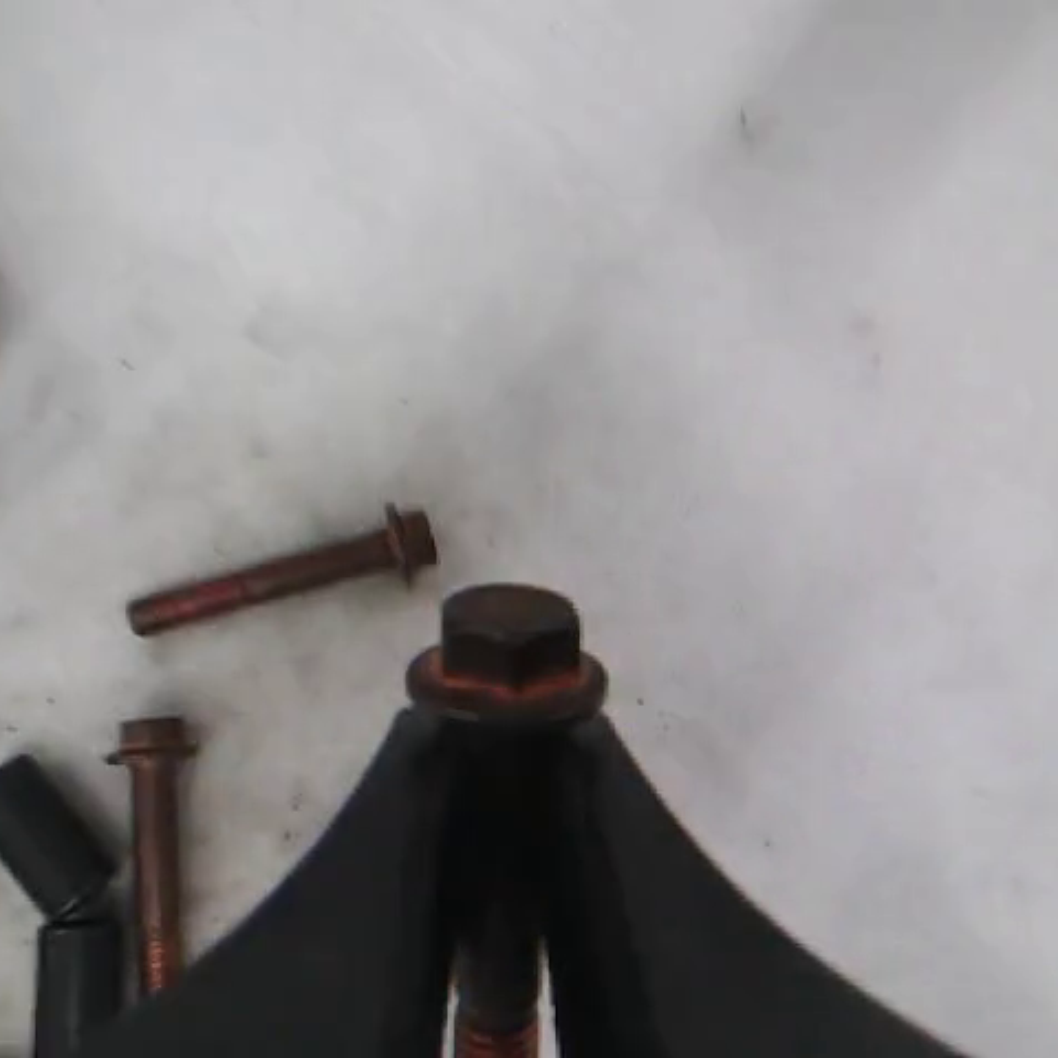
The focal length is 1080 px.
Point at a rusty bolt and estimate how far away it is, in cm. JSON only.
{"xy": [505, 644], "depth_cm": 10.1}
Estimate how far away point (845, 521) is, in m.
0.293
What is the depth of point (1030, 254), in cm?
31.8
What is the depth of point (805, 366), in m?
0.302
